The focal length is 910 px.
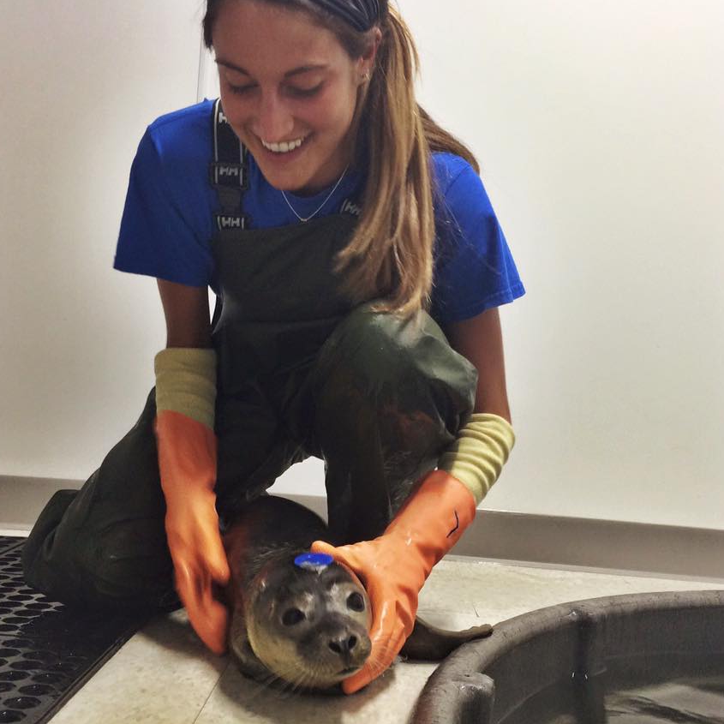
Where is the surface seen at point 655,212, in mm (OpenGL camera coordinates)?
(638, 326, -1964)

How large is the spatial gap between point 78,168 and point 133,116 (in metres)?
0.16

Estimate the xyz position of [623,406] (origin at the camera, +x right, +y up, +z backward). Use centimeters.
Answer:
(58, -10, -202)

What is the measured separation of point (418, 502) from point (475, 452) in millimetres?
123

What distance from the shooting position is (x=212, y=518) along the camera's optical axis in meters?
1.26

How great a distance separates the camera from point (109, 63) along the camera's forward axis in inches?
75.2

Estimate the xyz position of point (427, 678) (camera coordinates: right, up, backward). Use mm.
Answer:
(83, -398, -1145)

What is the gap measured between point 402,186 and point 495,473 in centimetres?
44

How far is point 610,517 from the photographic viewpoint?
2026 millimetres

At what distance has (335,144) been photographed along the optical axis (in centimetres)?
126

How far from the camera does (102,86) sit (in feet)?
6.26

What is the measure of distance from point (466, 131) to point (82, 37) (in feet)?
2.75

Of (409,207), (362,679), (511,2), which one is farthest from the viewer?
(511,2)

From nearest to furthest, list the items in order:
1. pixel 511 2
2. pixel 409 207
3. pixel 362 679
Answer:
pixel 362 679, pixel 409 207, pixel 511 2

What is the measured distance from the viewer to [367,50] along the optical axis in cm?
122

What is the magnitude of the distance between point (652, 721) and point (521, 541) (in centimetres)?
75

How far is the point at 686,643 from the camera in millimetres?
1474

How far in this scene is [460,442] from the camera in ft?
4.37

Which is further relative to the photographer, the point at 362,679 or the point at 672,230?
the point at 672,230

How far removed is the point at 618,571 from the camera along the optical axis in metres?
1.96

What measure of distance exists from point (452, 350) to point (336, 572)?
386mm

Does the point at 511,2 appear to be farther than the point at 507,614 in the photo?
Yes

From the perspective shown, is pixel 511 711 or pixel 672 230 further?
pixel 672 230
